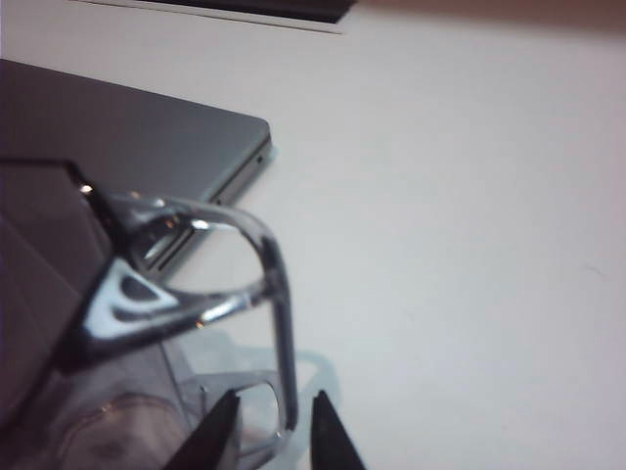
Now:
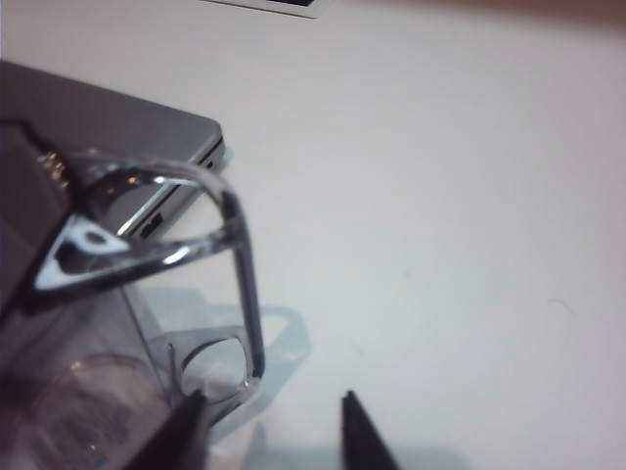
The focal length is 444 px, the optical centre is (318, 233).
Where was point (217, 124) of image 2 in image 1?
[265, 122]
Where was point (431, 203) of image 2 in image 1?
[465, 188]
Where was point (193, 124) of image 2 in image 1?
[242, 124]
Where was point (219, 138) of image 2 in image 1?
[267, 135]
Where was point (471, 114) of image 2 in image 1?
[496, 111]
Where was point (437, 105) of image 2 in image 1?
[463, 104]
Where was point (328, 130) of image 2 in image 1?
[362, 129]
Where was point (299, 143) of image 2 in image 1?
[337, 141]
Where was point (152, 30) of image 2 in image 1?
[192, 49]
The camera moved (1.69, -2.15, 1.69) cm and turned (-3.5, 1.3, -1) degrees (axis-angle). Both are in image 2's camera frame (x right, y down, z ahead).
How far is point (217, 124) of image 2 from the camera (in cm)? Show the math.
Same point in image 1: (265, 122)
Lens distortion: small
With the camera's turn undone = (265, 122) rotated by (3.5, -1.3, 1) degrees = (256, 91)
Parallax in x = 256 - 217 = 39 px
Pixels from centre = 256 - 318 = -62 px
Depth = (focal length * move right - pixels from centre * move ahead) / parallax = (444 * 1.69 - (-62) * 1.69) / 39 = (750.36 - (-104.78)) / 39 = 855.14 / 39 = 21.9 cm
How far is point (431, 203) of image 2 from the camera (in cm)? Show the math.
Same point in image 1: (465, 188)
Lens distortion: small
With the camera's turn undone = (465, 188) rotated by (3.5, -1.3, 1) degrees = (456, 163)
Parallax in y = 163 - 203 = -40 px
Pixels from centre = 163 - 233 = -70 px
Depth = (focal length * move down - pixels from centre * move ahead) / parallax = (444 * (-2.15) - (-70) * 1.69) / (-40) = (-954.6 - (-118.3)) / (-40) = -836.3 / (-40) = 20.9 cm
